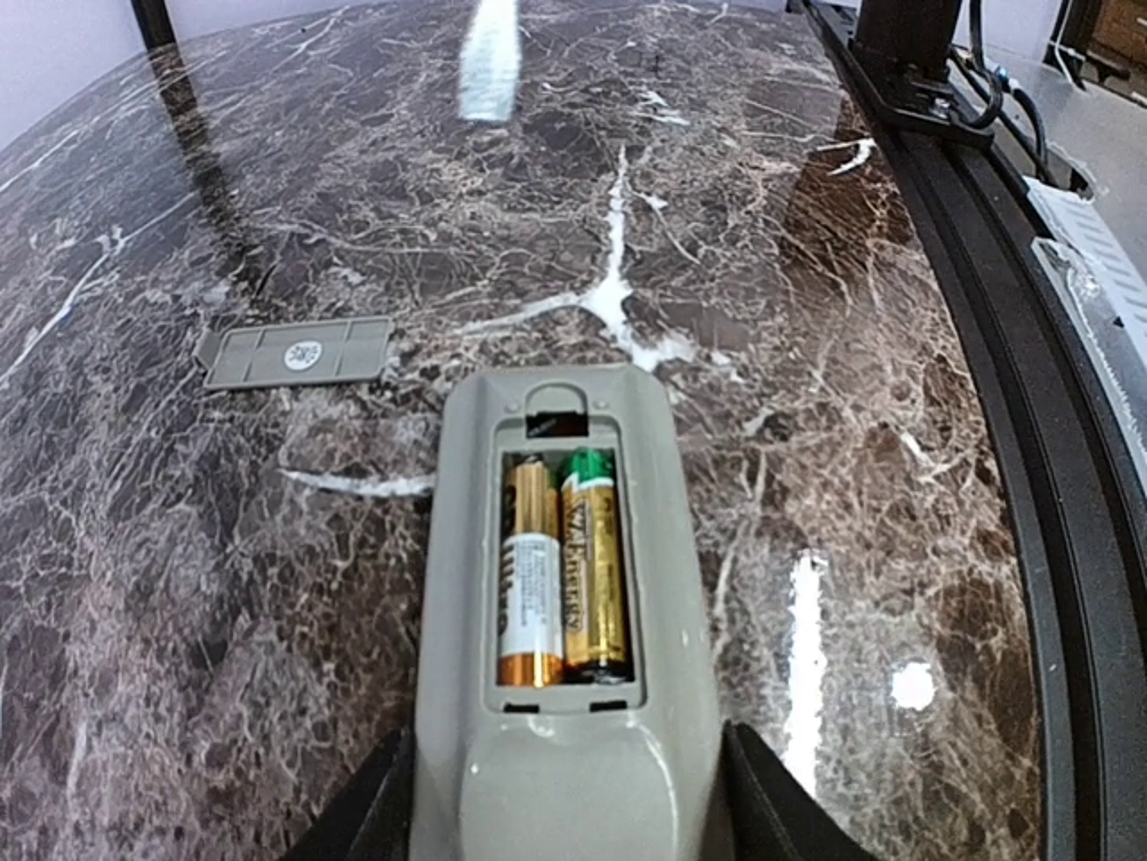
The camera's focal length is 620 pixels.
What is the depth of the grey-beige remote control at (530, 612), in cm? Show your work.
True span ≈ 4.7 cm
Endpoints: (423, 612), (705, 612)
Span in pixels = 705 - 423 = 282 px
Distance = focal length * true span / span in pixels = 620 * 4.7 / 282 = 10.3 cm
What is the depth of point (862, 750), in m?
0.097
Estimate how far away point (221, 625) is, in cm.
11.6
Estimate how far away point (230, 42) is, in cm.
43.5
